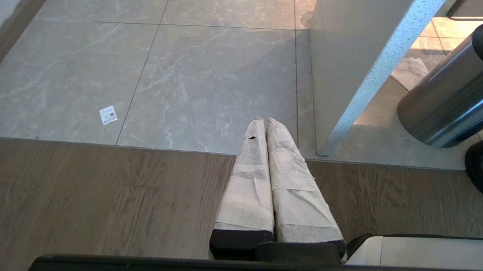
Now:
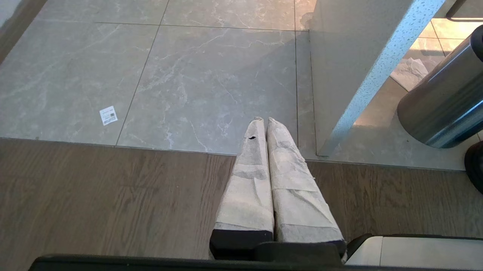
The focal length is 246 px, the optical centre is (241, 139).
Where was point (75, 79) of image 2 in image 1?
[74, 79]
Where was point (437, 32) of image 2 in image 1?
[438, 32]
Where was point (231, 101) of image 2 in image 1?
[231, 100]
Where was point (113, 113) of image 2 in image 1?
[113, 113]
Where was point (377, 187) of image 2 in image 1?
[377, 187]
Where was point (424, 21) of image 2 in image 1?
[425, 20]
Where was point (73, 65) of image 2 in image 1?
[72, 65]
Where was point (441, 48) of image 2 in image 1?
[442, 47]
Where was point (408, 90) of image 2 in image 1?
[408, 89]
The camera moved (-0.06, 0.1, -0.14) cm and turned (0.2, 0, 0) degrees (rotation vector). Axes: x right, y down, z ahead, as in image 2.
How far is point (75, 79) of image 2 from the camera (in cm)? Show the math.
Same point in image 1: (74, 79)
Lens distortion: small
With the camera's turn undone = (74, 79) rotated by (-0.2, 0, 0) degrees = (74, 80)
Parallax in x = 74 - 75 = -1 px, too small to triangulate
Depth by eye: about 96.7 cm
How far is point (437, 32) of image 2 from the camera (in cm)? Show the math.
Same point in image 1: (438, 32)
Lens distortion: small
With the camera's turn undone = (438, 32) rotated by (-0.2, 0, 0) degrees = (438, 33)
Parallax in x = 438 - 437 = 1 px, too small to triangulate
Depth by eye: about 106.8 cm
